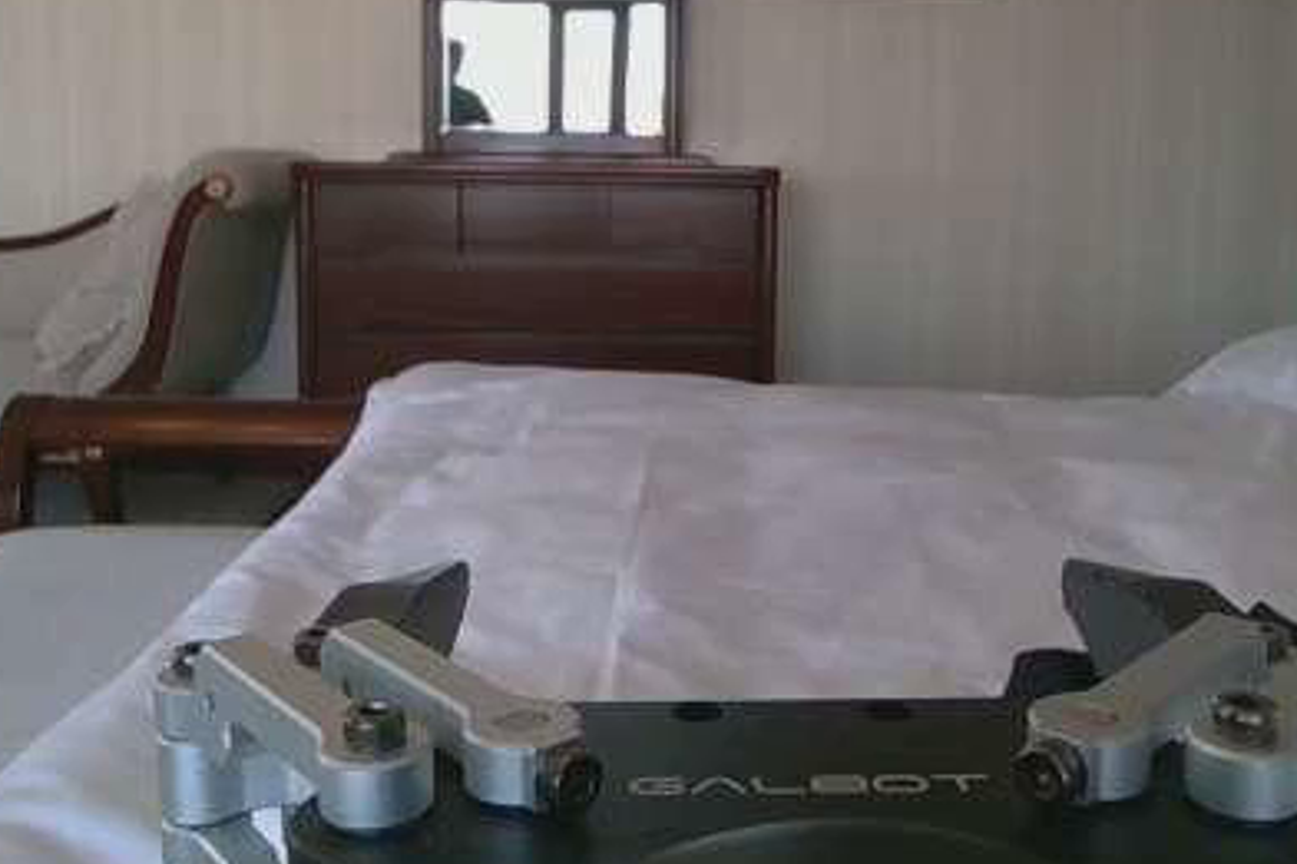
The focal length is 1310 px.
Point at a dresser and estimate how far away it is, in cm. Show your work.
Position in the image: (613, 263)
Endpoints: (297, 280), (777, 266)
Apparent span = sqrt((777 - 297)^2 + (280 - 266)^2) = 480 px
Physical span: about 113.6 cm
Depth = focal length * physical span / apparent span = 1310 * 113.6 / 480 = 310.0 cm
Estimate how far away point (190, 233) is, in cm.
282.8
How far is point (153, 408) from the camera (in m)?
1.65
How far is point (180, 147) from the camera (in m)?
3.52
